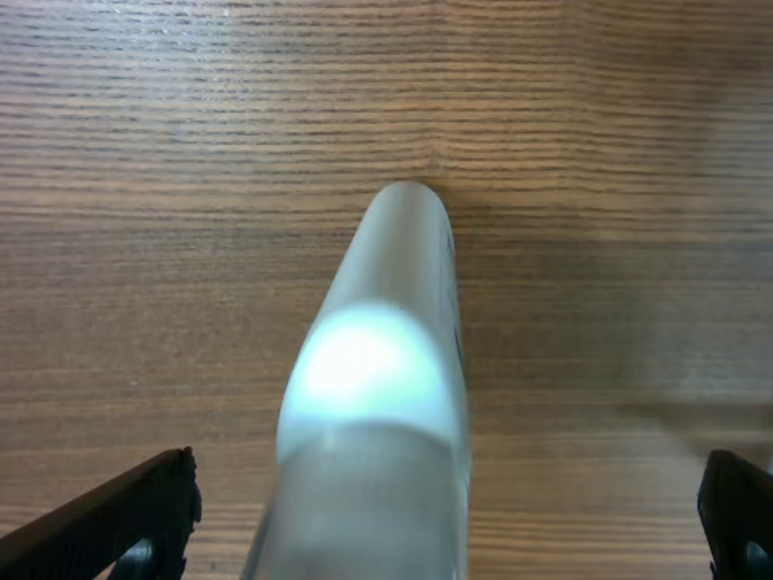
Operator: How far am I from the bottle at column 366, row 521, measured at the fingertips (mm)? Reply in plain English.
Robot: Close to 32 mm.
